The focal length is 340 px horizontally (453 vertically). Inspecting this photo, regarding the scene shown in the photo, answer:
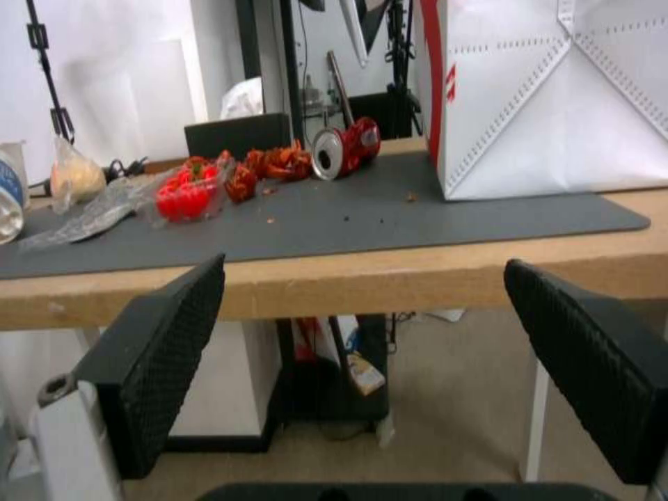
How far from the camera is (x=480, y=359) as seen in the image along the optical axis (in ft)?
4.533

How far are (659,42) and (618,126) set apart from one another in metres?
0.047

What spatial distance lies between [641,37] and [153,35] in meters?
0.956

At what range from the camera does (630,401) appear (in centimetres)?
7.1

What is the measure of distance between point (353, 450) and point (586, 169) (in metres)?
0.981

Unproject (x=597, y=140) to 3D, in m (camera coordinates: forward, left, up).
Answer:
(0.273, -0.217, 0.068)

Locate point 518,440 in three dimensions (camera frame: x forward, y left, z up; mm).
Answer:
(1059, -588, -452)

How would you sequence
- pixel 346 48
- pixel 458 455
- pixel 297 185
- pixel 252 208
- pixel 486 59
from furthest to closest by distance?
pixel 346 48 → pixel 458 455 → pixel 297 185 → pixel 252 208 → pixel 486 59

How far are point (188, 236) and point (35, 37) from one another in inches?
29.77

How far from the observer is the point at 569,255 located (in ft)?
0.655

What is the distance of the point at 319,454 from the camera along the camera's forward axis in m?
1.093

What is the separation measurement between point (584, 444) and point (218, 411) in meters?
1.160

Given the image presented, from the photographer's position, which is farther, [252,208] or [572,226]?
[252,208]

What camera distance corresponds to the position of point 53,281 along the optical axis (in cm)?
29.2

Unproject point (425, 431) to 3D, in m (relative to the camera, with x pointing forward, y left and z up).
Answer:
(1.121, -0.308, -0.451)

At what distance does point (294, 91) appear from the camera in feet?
4.670

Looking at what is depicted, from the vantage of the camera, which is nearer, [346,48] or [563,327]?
[563,327]

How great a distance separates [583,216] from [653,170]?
0.273 ft

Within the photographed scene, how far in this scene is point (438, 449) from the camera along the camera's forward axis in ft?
3.468

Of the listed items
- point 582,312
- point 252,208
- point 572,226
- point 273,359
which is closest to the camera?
point 582,312

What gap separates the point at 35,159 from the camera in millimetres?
969

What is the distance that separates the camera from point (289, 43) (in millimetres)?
1372
